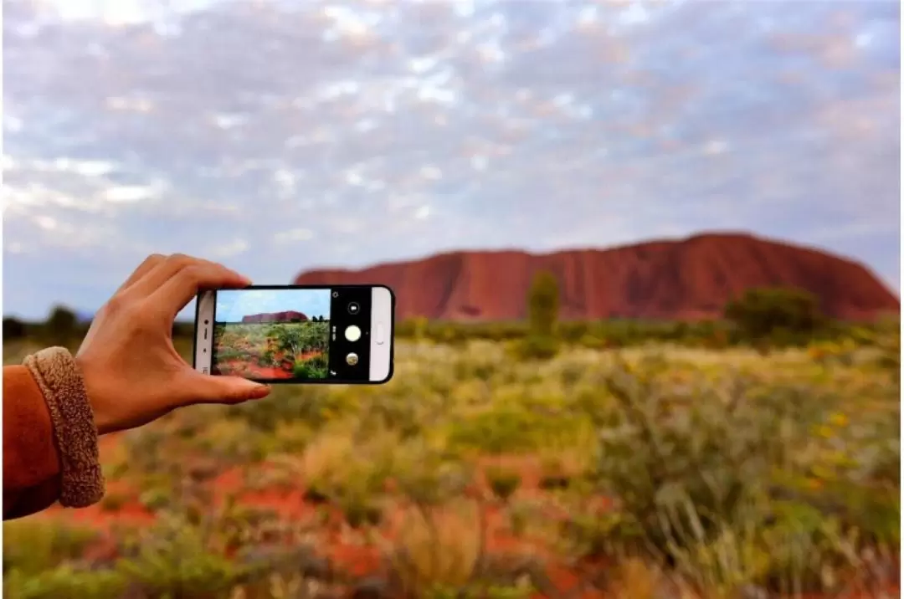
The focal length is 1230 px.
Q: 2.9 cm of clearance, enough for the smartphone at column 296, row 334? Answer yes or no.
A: No
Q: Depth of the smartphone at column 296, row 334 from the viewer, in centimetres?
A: 92.6 cm
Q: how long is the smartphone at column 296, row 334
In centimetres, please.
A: 14.7 cm
